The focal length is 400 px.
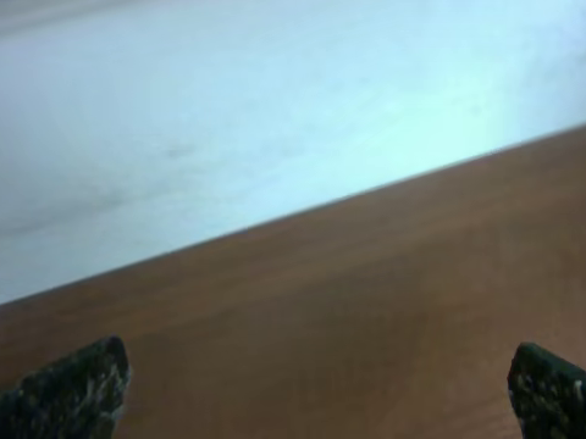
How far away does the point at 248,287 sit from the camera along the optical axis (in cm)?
57.8

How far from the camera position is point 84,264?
0.659 meters

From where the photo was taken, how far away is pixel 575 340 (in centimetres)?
40.9

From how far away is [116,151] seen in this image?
54.9 cm

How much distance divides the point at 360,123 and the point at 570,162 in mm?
350

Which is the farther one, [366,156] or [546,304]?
[366,156]

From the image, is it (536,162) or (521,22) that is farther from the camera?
(536,162)

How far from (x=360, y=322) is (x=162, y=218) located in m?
0.344

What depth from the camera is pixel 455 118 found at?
62.3cm

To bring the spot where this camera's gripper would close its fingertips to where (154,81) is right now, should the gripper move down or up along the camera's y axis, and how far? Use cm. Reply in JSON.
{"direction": "up", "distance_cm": 20.3}

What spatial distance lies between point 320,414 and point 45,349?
1.341 feet

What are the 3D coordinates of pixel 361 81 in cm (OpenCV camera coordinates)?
(9.7, -19.5, 55.1)

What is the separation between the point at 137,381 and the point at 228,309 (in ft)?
0.459

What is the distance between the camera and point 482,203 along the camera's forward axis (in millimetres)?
584

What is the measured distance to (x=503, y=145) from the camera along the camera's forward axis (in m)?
0.673

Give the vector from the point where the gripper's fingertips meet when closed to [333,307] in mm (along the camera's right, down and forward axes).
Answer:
(47, 82, 423)

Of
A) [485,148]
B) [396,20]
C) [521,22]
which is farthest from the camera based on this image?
[485,148]

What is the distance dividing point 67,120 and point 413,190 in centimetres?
49.8

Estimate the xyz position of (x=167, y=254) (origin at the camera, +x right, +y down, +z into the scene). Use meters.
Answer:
(-0.203, 0.057, 0.668)

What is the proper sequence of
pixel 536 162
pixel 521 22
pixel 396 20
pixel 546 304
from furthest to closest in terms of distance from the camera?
pixel 536 162 > pixel 521 22 > pixel 396 20 > pixel 546 304

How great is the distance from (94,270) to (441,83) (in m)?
0.622

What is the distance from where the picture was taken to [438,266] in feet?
1.715

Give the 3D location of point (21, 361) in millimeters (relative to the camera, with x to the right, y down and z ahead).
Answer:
(-376, 198, 579)

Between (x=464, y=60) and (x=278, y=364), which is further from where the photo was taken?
(x=464, y=60)

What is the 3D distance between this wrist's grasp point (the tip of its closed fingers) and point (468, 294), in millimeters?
446

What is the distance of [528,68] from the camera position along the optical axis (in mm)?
588

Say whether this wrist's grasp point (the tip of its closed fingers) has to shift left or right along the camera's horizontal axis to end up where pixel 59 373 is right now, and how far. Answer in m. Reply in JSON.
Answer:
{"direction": "left", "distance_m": 0.050}
